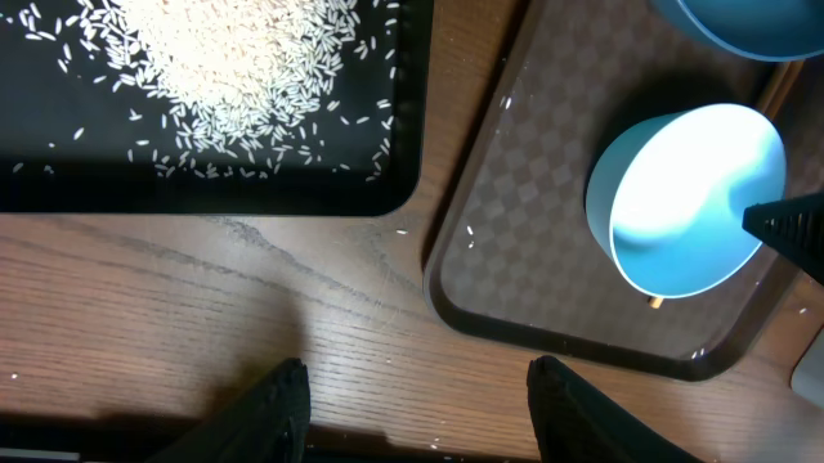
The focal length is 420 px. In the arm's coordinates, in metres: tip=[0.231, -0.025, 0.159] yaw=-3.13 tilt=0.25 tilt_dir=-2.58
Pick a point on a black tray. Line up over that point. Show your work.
Black tray: at (56, 103)
Where the gripper would land: (358, 215)
Error right in the picture ≈ -0.143 m
Error up in the picture ≈ 0.055 m
Picture right, in the arm's axes = (cos(yaw), sin(yaw)) = (cos(-3.13), sin(-3.13)) = (-1.000, -0.012)
Picture up, in the arm's axes = (-sin(yaw), cos(yaw)) = (0.012, -1.000)
Move = error right × picture right + error up × picture up = -0.143 × (-1.000, -0.012) + 0.055 × (0.012, -1.000) = (0.144, -0.053) m
Goal = tip + move = (0.231, -0.025) + (0.144, -0.053) = (0.375, -0.078) m
Length of the move = √(0.144² + (-0.053)²) = 0.153 m
Lined up already (within 0.02 m)? 0.153 ≥ 0.02, so no
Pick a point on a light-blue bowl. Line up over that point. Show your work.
Light-blue bowl: at (693, 166)
Where the gripper would land: (358, 215)
Error right in the picture ≈ 0.224 m
Error up in the picture ≈ 0.018 m
Picture right, in the arm's axes = (cos(yaw), sin(yaw)) = (cos(-3.13), sin(-3.13)) = (-1.000, -0.012)
Picture up, in the arm's axes = (-sin(yaw), cos(yaw)) = (0.012, -1.000)
Move = error right × picture right + error up × picture up = 0.224 × (-1.000, -0.012) + 0.018 × (0.012, -1.000) = (-0.224, -0.021) m
Goal = tip + move = (0.231, -0.025) + (-0.224, -0.021) = (0.007, -0.046) m
Length of the move = √((-0.224)² + (-0.021)²) = 0.225 m
Lined up already (within 0.02 m)? 0.225 ≥ 0.02, so no
